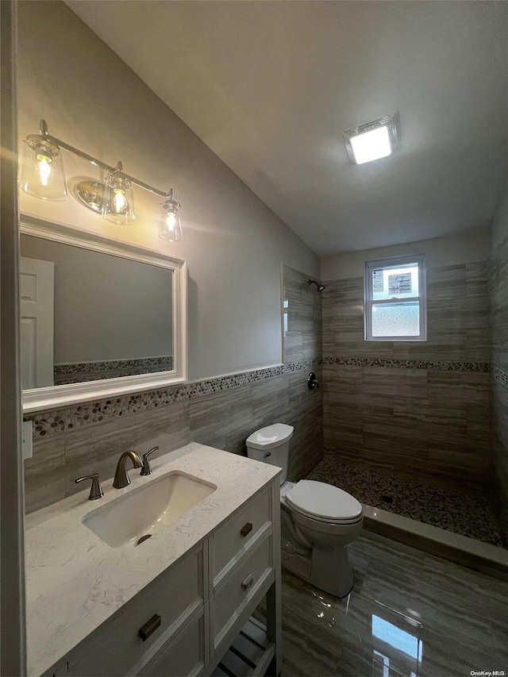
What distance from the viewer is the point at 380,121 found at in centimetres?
123

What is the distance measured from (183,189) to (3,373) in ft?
4.30

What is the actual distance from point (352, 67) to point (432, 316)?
84.8 inches

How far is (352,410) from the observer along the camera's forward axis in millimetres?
2857

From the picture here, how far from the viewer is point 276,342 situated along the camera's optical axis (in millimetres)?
2086

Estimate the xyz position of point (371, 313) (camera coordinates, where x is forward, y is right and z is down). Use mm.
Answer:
(2865, 1298, -273)

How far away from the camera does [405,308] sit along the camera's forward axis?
2.69m

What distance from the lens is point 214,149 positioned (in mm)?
1509

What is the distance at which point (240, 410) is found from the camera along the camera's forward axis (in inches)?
65.8

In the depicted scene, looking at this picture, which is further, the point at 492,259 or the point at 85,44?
the point at 492,259

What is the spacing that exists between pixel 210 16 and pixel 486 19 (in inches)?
36.4

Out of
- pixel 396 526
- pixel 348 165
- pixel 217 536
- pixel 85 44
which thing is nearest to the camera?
pixel 217 536

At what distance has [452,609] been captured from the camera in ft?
4.48

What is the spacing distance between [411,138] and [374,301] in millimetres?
1722

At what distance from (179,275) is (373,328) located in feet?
7.60

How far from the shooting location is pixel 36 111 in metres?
0.84

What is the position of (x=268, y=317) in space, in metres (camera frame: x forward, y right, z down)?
(1.99, 0.11, -0.16)

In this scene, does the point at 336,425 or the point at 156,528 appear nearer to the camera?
the point at 156,528

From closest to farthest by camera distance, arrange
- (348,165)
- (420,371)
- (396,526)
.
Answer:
(348,165)
(396,526)
(420,371)

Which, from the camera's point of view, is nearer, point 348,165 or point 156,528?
point 156,528

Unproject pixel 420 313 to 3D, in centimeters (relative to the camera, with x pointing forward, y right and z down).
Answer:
(260, 167, -26)

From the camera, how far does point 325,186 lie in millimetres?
1742

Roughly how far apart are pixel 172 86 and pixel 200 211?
0.51 m
